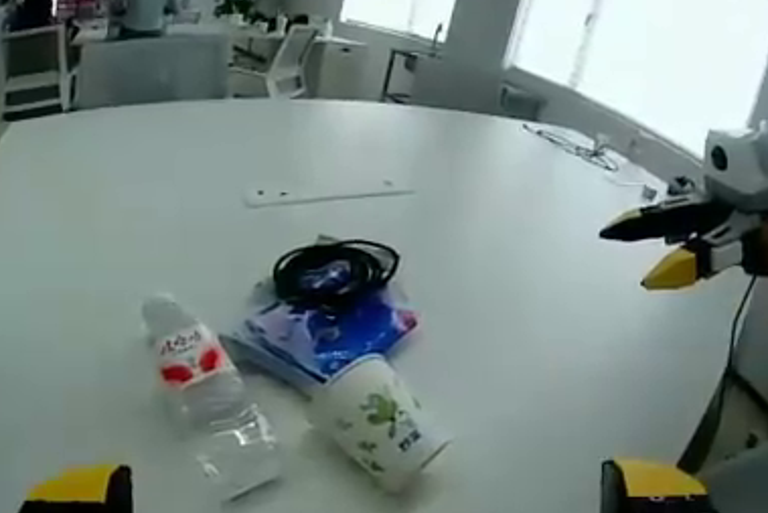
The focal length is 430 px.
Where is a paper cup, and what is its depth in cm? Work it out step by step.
Location: (365, 408)
Edges: (346, 452), (408, 391)
Span in pixels = √((408 - 346)² + (452 - 391)²) = 87 px
True span ≈ 5.8 cm
Distance from the camera = focal length · true span / span in pixels = 430 · 5.8 / 87 = 28.7 cm
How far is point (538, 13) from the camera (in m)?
2.39
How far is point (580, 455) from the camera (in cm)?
32.7
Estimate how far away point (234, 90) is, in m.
2.43
